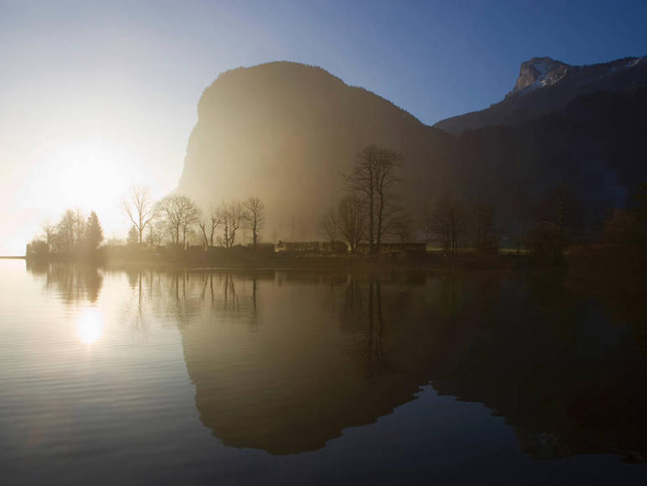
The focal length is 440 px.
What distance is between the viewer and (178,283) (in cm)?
3449

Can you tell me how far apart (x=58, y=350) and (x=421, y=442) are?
10.1 meters

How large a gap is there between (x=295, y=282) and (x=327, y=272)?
1511 cm

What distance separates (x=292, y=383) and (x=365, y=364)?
223 cm

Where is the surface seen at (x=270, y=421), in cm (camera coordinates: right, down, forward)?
(-86, 289, 717)

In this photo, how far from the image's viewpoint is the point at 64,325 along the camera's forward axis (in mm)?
15812

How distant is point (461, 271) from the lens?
51643mm

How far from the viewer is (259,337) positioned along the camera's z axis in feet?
45.3

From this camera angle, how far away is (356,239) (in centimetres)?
7665

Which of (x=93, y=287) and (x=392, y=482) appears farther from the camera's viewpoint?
(x=93, y=287)

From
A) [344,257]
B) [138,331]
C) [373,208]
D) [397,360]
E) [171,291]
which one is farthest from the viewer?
[373,208]

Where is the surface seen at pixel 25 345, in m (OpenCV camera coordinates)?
(-8.42, 2.90, 12.46)

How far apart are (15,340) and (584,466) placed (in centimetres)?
1451

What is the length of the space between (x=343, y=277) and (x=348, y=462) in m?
36.1

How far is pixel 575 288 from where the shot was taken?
30.7 metres

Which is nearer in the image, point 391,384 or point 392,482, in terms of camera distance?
point 392,482

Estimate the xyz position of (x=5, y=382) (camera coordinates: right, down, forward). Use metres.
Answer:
(-6.52, 2.86, 9.02)

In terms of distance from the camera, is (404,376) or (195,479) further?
(404,376)

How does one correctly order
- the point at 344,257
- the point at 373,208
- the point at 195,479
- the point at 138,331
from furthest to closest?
1. the point at 373,208
2. the point at 344,257
3. the point at 138,331
4. the point at 195,479

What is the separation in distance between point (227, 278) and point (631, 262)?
38670 millimetres

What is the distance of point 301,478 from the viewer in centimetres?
545

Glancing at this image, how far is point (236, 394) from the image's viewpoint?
8.48 m

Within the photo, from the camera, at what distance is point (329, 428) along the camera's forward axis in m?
7.01
